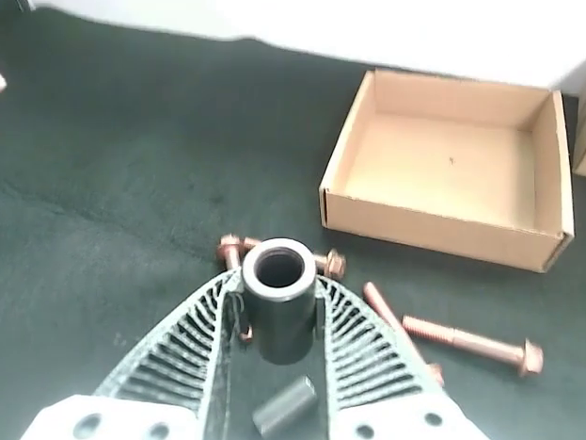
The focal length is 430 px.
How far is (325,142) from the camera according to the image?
0.381m

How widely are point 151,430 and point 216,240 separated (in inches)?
9.95

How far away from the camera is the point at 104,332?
285 mm

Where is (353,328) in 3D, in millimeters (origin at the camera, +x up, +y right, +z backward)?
(-26, 15, -104)

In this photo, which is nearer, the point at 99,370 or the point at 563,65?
the point at 99,370

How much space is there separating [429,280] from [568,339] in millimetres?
85

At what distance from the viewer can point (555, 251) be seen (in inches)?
10.54

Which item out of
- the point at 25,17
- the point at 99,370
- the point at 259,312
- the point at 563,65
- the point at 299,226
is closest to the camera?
the point at 259,312

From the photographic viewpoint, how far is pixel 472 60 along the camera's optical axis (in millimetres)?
420

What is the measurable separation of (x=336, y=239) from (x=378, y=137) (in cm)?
11.5

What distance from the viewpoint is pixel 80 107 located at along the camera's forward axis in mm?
440

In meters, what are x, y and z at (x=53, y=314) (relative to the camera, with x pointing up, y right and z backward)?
(-0.065, -0.165, -0.295)

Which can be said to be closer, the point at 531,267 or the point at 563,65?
the point at 531,267

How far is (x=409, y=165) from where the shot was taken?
0.352m

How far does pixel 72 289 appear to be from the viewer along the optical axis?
30.6cm

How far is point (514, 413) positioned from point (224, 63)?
41.6 centimetres

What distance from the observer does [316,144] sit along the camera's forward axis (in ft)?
1.248

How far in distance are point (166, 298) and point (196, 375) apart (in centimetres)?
21.8

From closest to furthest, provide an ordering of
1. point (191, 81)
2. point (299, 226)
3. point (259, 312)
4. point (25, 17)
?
point (259, 312) → point (299, 226) → point (191, 81) → point (25, 17)

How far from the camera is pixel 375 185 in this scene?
34.1 centimetres

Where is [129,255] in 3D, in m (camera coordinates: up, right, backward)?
(-0.027, -0.123, -0.321)

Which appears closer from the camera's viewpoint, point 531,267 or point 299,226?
point 531,267

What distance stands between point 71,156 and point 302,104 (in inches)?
8.70
